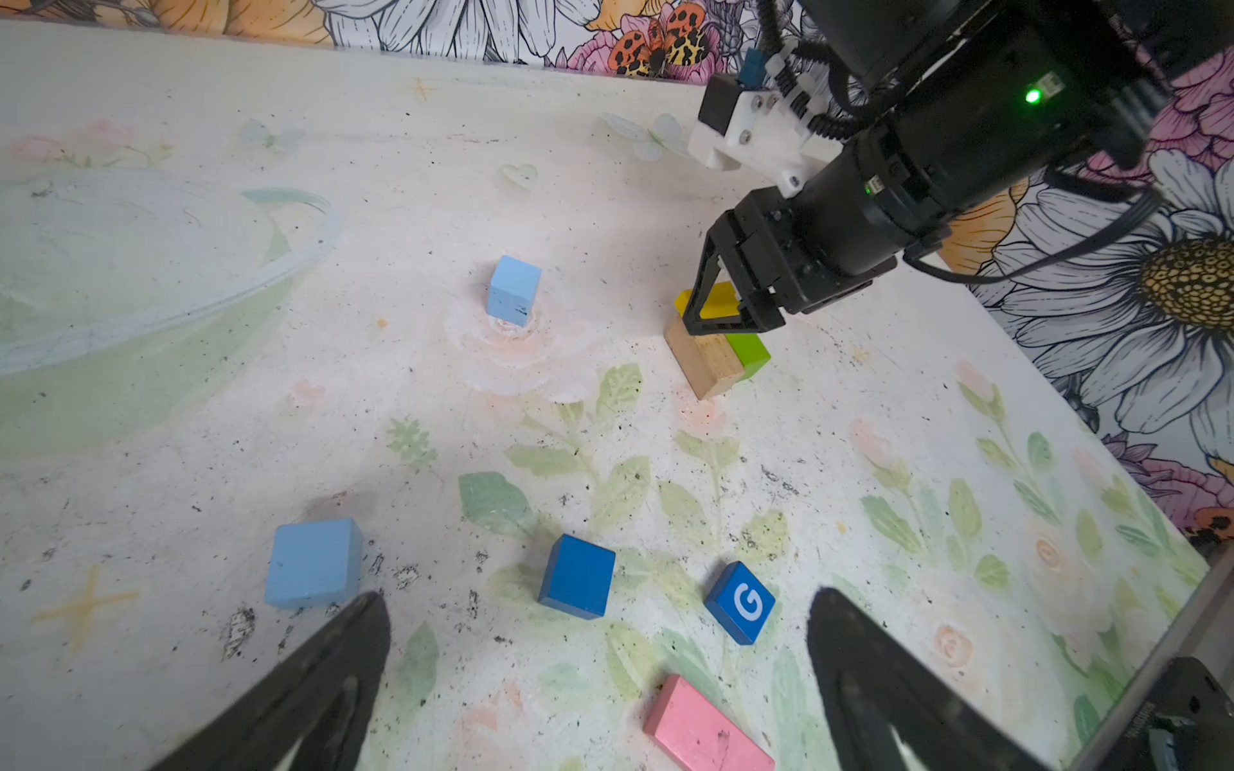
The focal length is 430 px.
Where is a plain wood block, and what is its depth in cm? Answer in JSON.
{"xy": [704, 354], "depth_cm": 31.8}
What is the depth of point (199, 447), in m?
0.23
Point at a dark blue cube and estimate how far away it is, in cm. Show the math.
Position in the image: (576, 584)
Edges: (547, 568), (609, 587)
Apparent size = √((609 - 547)² + (587 - 568)²) = 65 px
True size ≈ 3.3 cm
Distance from the camera = focal length · true size / apparent size = 430 · 3.3 / 65 = 21.8 cm
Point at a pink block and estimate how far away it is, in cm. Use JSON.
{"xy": [688, 726], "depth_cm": 21.4}
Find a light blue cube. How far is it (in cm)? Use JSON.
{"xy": [314, 558], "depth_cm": 19.2}
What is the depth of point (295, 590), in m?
0.18
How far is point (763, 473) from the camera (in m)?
0.32
